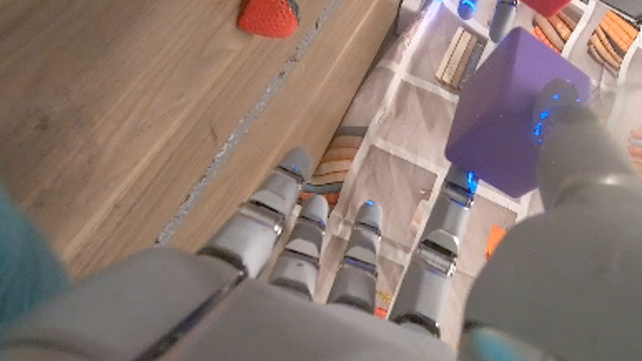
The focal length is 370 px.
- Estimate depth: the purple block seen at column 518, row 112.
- 11.3 centimetres.
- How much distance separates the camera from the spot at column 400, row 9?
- 78.9 centimetres.
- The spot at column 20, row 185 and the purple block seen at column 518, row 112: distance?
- 24.4 centimetres.
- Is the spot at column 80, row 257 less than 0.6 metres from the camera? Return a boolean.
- True
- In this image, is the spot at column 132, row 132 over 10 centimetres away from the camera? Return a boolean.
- True
